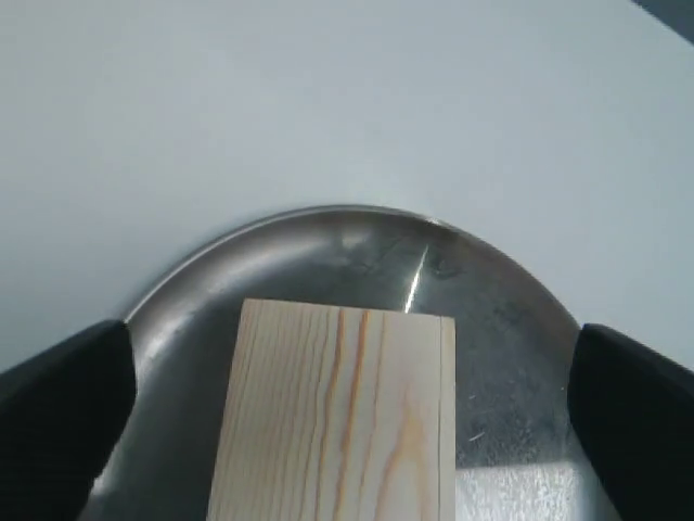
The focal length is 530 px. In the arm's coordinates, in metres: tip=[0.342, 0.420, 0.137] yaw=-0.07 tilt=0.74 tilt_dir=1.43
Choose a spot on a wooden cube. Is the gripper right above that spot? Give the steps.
Wooden cube: pixel (343, 359)
Spot straight below the gripper: (334, 409)
Gap right in the image ≈ 0.003 m
Gap up in the image ≈ 0.016 m
Image right, in the arm's axes = (cos(yaw), sin(yaw)) = (cos(-0.07), sin(-0.07)) = (0.998, -0.070)
Image up, in the arm's axes = (-sin(yaw), cos(yaw)) = (0.070, 0.998)
Move = gap right * image right + gap up * image up = 0.003 * (0.998, -0.070) + 0.016 * (0.070, 0.998) = (0.004, 0.016) m
Goal = tip + move = (0.342, 0.420) + (0.004, 0.016) = (0.346, 0.436) m
Length of the move = sqrt(0.004^2 + 0.016^2) = 0.016 m
Lined up (within 0.02 m)? 0.016 < 0.02, so yes
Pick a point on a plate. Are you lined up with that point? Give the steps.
Plate: pixel (325, 234)
Spot straight below the gripper: (334, 409)
Gap right in the image ≈ -0.001 m
Gap up in the image ≈ 0.096 m
Image right, in the arm's axes = (cos(yaw), sin(yaw)) = (cos(-0.07), sin(-0.07)) = (0.998, -0.070)
Image up, in the arm's axes = (-sin(yaw), cos(yaw)) = (0.070, 0.998)
Move = gap right * image right + gap up * image up = -0.001 * (0.998, -0.070) + 0.096 * (0.070, 0.998) = (0.006, 0.096) m
Goal = tip + move = (0.342, 0.420) + (0.006, 0.096) = (0.348, 0.516) m
Length of the move = sqrt(0.006^2 + 0.096^2) = 0.096 m
Lined up (within 0.02 m)? 0.096 >= 0.02, so no
